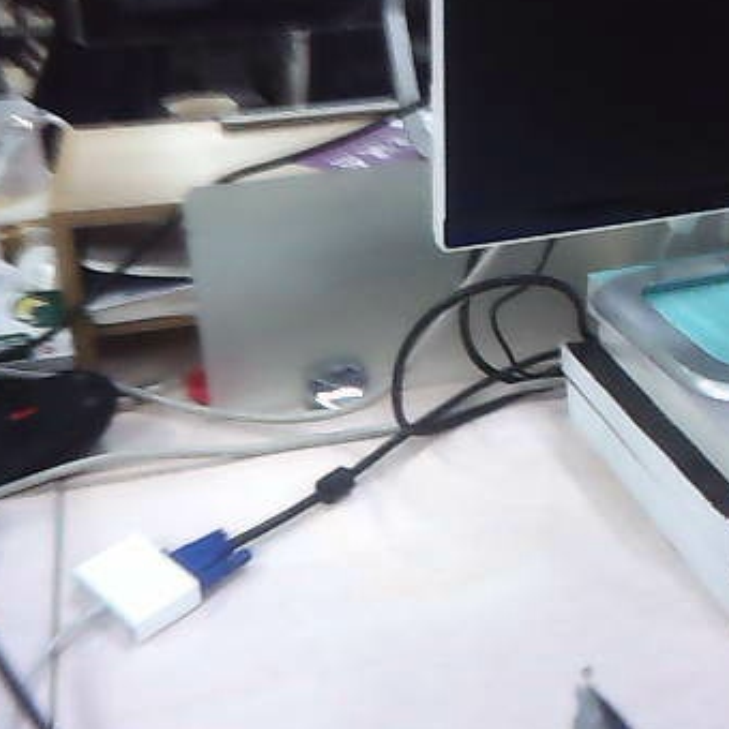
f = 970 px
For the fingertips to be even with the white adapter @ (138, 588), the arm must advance 12 in.
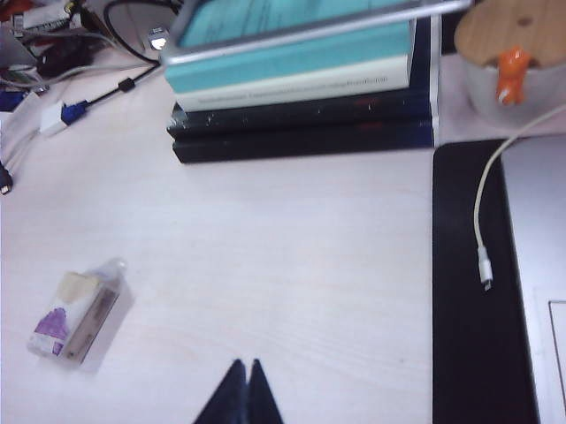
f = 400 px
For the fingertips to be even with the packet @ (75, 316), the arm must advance 8 in.
